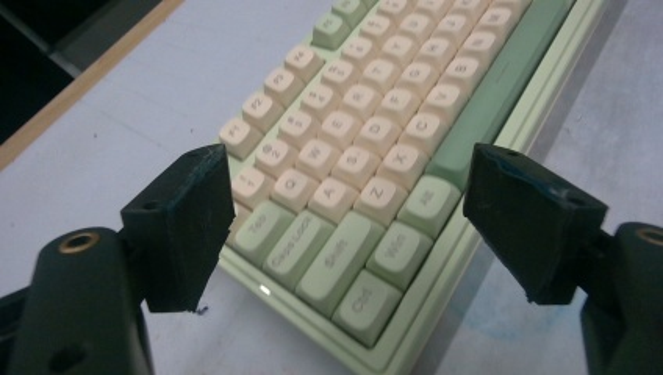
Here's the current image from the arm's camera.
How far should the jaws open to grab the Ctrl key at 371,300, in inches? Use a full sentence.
To grasp the Ctrl key at 371,300, the gripper must open about 0.6 inches.
